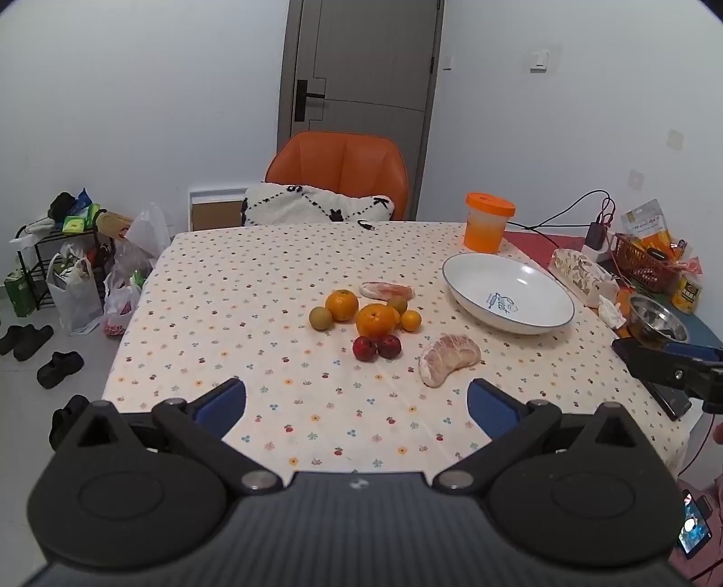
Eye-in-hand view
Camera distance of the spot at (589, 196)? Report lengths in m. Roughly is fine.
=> 0.91 m from the camera.
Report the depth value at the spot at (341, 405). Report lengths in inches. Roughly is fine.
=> Its depth is about 12 in.
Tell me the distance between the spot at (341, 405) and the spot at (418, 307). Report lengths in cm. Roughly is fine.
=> Around 20 cm, point to point.
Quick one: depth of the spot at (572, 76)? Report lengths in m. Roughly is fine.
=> Approximately 0.83 m.
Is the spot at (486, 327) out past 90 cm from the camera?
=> no
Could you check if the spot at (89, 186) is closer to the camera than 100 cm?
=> no
